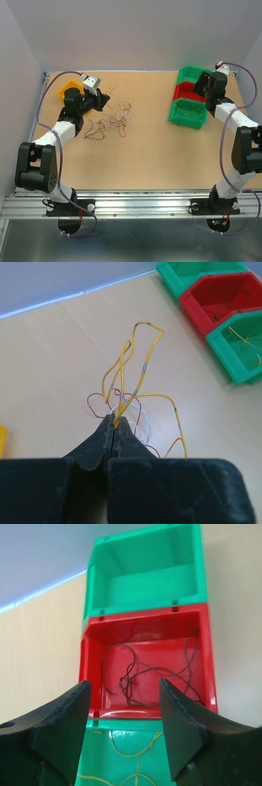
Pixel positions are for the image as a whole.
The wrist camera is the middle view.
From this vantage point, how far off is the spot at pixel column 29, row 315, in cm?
Depth: 41.8 cm.
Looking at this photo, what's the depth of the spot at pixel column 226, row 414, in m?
Its depth is about 0.391 m.
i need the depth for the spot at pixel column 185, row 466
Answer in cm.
3.3 cm from the camera.
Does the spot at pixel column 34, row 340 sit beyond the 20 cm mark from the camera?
yes
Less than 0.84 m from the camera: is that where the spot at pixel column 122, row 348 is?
yes
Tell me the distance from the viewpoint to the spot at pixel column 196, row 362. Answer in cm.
It's about 44.0 cm away.
